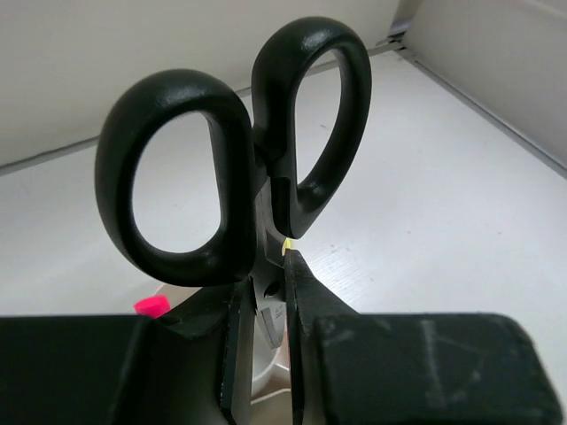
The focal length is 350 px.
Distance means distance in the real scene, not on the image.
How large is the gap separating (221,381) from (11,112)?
48.5cm

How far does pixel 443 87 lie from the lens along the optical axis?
637 millimetres

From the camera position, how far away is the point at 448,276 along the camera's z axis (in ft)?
1.32

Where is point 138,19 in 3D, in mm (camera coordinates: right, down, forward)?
(-174, -235, 406)

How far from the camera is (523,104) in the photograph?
1.952ft

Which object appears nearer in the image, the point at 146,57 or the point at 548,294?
the point at 548,294

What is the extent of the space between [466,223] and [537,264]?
9.4 cm

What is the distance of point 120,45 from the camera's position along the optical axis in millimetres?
417

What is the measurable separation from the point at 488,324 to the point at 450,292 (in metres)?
0.40

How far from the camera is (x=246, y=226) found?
0.261 ft

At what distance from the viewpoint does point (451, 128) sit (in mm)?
557

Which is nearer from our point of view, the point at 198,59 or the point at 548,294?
the point at 548,294

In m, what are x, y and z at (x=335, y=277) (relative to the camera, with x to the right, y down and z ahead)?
(0.055, 0.067, 0.387)

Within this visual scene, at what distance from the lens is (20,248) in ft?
1.21

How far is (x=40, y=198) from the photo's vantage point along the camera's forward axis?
1.336 feet

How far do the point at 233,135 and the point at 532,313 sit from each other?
1.472 feet

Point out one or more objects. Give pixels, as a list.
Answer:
- scissors (266, 190)

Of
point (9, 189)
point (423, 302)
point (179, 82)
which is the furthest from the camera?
point (9, 189)
